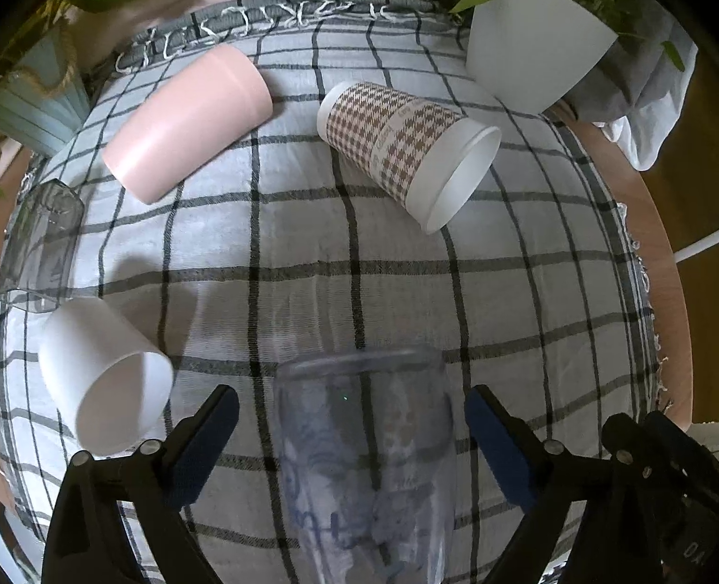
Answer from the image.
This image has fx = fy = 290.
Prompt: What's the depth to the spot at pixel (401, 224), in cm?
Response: Approximately 17.2 centimetres.

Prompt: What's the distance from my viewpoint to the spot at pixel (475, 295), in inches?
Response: Approximately 6.5 inches.

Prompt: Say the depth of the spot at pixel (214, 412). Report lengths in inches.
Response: Approximately 3.3 inches.

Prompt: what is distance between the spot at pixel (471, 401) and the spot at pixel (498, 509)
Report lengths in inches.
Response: Approximately 4.2 inches.

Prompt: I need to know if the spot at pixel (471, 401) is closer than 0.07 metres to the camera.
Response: Nope.

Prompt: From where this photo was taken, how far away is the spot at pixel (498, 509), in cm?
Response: Approximately 12.9 centimetres.

